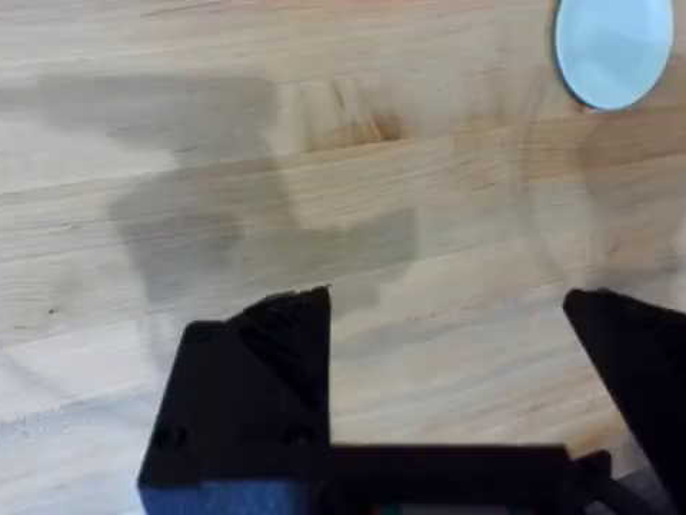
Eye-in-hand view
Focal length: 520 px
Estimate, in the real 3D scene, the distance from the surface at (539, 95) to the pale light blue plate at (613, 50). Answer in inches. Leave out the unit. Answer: 2.9
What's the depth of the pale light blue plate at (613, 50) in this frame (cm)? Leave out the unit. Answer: 42.1
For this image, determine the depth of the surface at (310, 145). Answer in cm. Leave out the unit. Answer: 35.7
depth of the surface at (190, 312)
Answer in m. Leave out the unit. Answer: 0.350
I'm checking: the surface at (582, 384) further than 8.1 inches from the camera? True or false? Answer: True
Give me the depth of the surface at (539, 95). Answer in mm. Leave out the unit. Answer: 412
